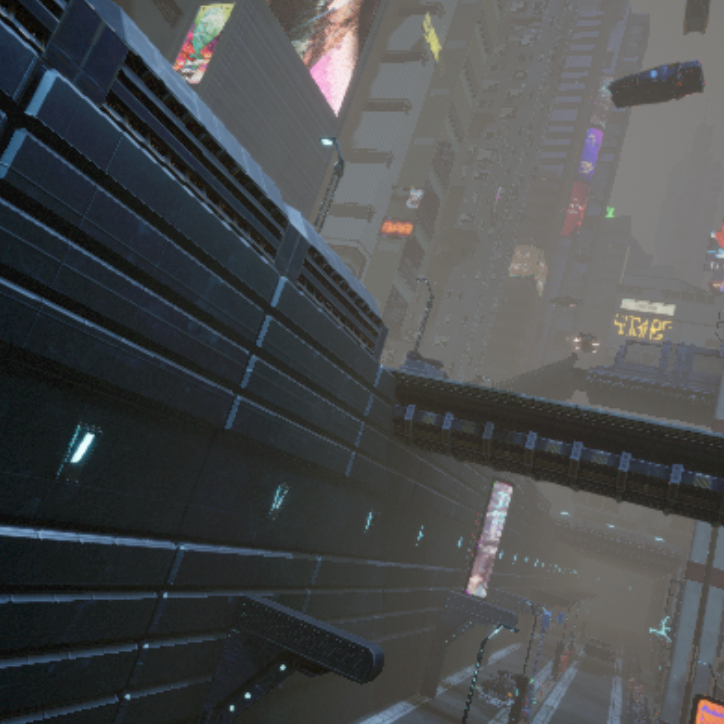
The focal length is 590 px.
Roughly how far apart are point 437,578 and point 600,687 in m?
25.7

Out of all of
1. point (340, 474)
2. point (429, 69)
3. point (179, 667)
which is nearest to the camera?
point (179, 667)

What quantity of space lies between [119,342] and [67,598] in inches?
166

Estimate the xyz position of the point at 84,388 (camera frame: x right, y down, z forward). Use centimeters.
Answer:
(-434, 43, 971)

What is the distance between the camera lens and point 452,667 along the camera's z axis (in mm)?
34068

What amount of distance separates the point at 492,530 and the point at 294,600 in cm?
2273

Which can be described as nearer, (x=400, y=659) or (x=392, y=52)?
(x=400, y=659)

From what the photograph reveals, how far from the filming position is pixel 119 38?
9439 mm

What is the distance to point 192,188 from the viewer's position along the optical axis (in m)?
11.2

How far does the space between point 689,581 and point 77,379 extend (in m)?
36.4

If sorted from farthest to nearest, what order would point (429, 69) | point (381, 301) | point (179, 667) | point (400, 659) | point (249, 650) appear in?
point (429, 69) > point (381, 301) > point (400, 659) > point (249, 650) > point (179, 667)

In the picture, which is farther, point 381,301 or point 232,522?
point 381,301

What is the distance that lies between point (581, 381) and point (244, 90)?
101 ft

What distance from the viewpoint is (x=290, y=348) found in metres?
14.0

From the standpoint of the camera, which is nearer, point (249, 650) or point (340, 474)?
point (249, 650)

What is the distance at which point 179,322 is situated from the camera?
1090 cm

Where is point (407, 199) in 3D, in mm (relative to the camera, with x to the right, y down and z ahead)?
(4576, -15652, 57405)

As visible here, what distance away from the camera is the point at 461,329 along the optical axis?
70.2 m

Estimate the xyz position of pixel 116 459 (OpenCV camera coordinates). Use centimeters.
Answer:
(-417, 168, 1048)

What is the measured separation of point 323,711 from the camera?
19.7 metres

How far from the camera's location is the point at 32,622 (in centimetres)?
938

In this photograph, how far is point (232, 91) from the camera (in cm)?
2643

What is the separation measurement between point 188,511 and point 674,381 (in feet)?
120
